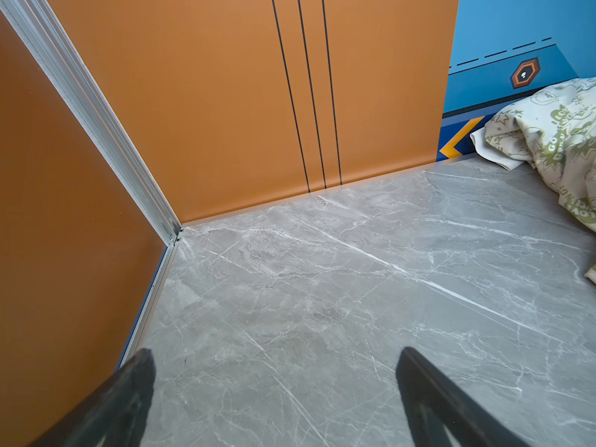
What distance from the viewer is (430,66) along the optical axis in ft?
1.470

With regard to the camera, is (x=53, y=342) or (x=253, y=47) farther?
(x=253, y=47)

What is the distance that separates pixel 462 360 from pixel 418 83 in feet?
1.362

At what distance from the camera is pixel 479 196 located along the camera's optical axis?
43.6cm

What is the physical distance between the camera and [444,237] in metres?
0.389

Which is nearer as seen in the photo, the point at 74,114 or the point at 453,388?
the point at 453,388

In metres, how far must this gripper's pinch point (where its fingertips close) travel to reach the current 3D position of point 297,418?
0.218

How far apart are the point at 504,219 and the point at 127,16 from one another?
2.065 feet

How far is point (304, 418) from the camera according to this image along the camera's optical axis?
261mm

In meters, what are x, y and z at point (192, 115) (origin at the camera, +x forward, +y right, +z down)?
(0.450, -0.199, -0.189)

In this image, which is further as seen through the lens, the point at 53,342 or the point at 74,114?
the point at 74,114

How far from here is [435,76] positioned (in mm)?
459

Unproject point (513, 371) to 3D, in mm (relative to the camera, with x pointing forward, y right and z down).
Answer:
(261, 206, 133)

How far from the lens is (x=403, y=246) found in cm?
39.2

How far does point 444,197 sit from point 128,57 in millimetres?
573

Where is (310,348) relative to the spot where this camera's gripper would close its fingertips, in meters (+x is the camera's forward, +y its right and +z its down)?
(0.215, 0.021, 0.093)

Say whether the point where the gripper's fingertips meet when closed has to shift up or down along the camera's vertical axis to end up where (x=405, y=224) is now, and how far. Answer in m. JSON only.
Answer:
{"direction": "up", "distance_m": 0.049}

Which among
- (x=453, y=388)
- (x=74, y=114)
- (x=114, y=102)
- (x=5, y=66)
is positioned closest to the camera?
(x=453, y=388)

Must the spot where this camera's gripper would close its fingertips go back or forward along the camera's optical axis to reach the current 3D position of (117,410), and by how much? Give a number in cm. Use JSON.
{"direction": "back", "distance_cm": 2.6}

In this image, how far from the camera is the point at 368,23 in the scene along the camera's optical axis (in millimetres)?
399

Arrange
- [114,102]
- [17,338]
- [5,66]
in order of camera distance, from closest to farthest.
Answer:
[17,338]
[5,66]
[114,102]

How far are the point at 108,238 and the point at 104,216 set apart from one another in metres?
0.037

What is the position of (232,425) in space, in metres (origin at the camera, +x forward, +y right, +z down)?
(0.266, -0.071, 0.202)

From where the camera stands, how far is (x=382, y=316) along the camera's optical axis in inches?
12.70

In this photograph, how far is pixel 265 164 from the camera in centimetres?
52.5

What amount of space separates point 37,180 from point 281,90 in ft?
1.265

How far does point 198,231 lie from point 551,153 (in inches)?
24.24
